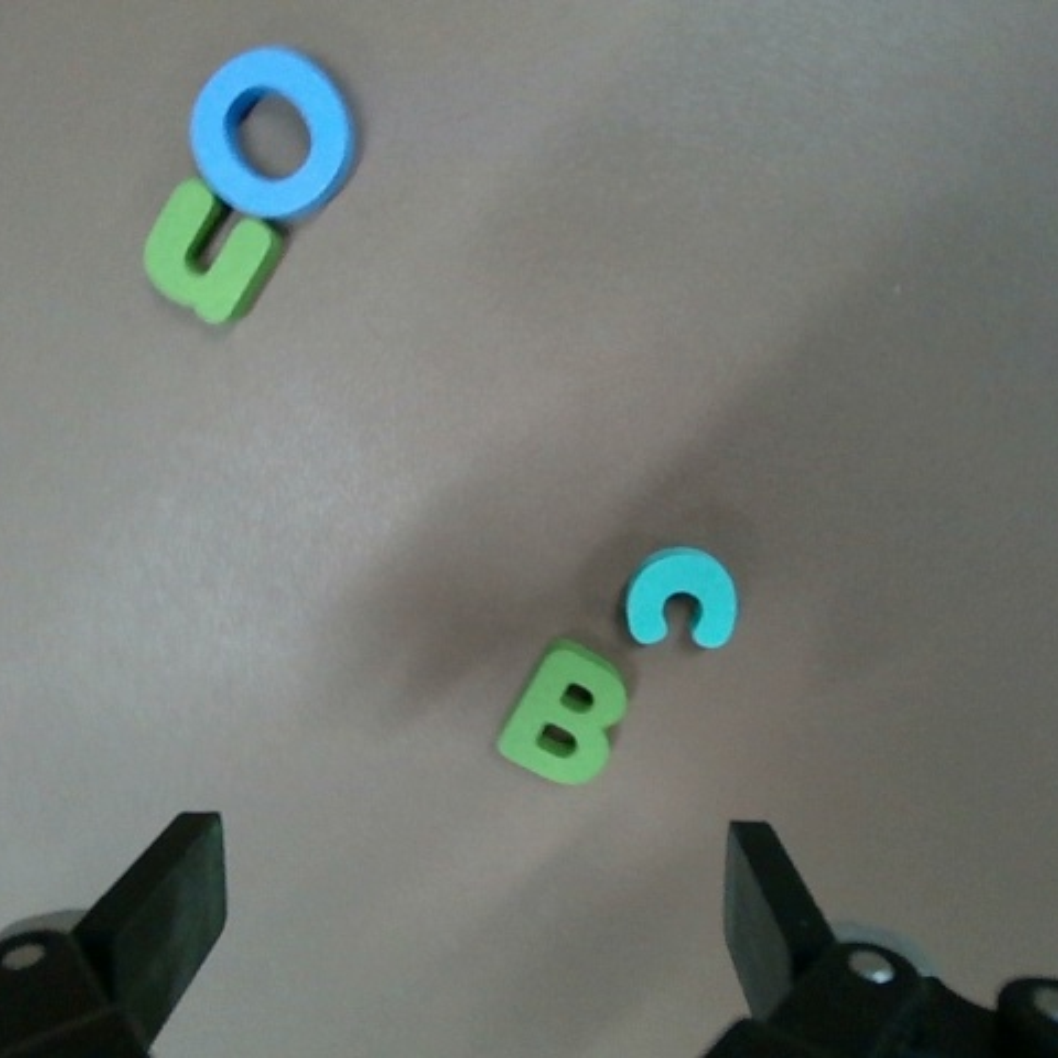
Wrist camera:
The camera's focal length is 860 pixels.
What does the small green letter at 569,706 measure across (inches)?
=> approx. 0.9 inches
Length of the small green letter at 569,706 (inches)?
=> approx. 1.3 inches
